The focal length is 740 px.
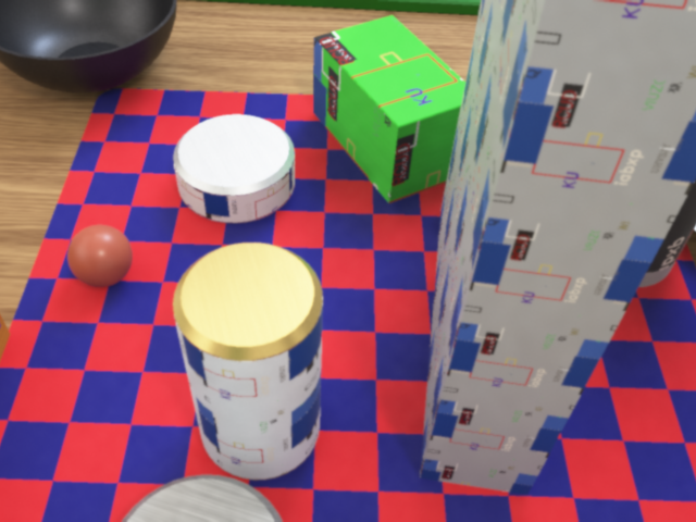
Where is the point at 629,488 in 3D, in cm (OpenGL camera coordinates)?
(15.1, -12.2, -40.2)

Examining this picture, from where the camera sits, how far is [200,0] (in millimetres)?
711

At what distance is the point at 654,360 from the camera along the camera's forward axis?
1.502 feet

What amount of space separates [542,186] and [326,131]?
37.2 cm

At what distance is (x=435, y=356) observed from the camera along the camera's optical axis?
0.403 m

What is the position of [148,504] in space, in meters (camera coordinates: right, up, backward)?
(-0.094, -0.115, -0.348)

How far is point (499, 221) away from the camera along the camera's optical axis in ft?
0.820

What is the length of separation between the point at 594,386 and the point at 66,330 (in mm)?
322

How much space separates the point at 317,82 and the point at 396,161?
0.371ft

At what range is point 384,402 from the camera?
0.430 m

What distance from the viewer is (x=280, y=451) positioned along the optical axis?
1.224 feet

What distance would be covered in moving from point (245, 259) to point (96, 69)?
0.973 ft

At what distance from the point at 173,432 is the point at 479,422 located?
6.78 inches

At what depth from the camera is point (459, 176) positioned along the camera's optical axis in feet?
1.316

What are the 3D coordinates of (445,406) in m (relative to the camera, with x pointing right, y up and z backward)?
(0.045, -0.067, -0.342)

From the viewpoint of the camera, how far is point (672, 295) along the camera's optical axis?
1.617ft

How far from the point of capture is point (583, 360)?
0.301 meters
